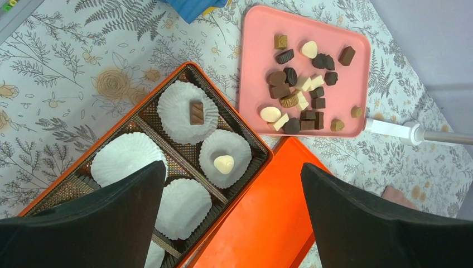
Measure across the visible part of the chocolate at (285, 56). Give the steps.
Physical size: about 3.4 cm
Edges: (277, 61), (293, 52)
Apparent size = sqrt((293 - 277)^2 + (61 - 52)^2) = 18 px
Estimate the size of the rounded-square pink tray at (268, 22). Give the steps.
Physical size: about 22.3 cm
Edges: (300, 136), (308, 18)
Apparent size = sqrt((308 - 300)^2 + (136 - 18)^2) = 118 px
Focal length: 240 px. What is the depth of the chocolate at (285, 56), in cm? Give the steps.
Distance from the camera = focal length * physical size / apparent size = 240 * 3.4 / 18 = 45.3 cm
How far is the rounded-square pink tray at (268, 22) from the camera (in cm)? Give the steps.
Distance from the camera = focal length * physical size / apparent size = 240 * 22.3 / 118 = 45.4 cm
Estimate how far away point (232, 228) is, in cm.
43.3
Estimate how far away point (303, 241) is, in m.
0.506
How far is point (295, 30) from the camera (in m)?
0.449
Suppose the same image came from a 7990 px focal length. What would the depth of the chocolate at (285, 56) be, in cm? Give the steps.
Distance from the camera = focal length * physical size / apparent size = 7990 * 3.4 / 18 = 1509.2 cm
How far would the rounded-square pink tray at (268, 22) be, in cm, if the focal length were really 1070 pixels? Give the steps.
Distance from the camera = focal length * physical size / apparent size = 1070 * 22.3 / 118 = 202.2 cm
